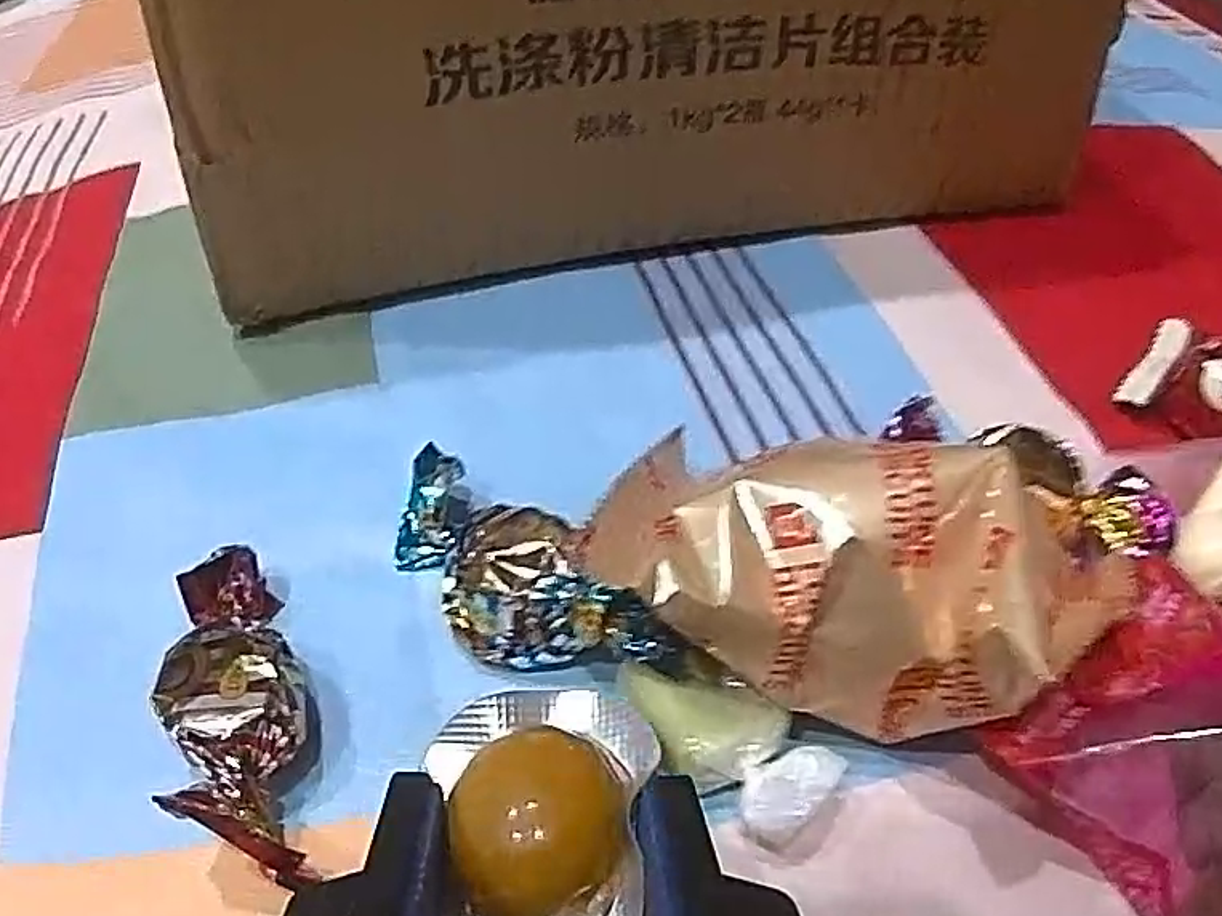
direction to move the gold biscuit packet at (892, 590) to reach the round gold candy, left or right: left
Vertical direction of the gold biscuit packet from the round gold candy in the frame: up
